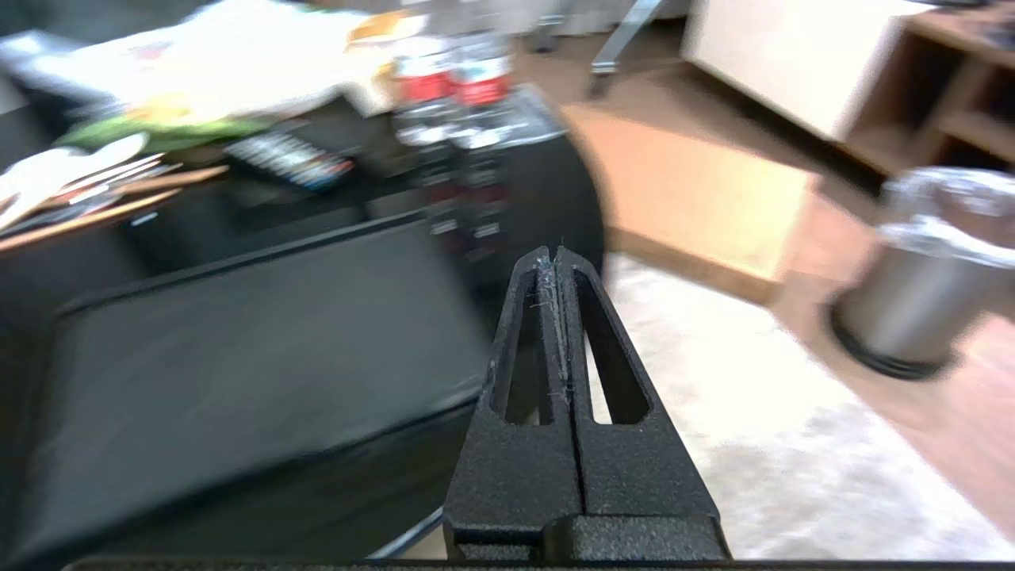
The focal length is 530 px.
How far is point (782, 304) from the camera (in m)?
1.112
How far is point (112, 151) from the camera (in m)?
0.696
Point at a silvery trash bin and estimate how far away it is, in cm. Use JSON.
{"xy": [942, 260], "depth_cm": 81.2}
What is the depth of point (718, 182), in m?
1.298
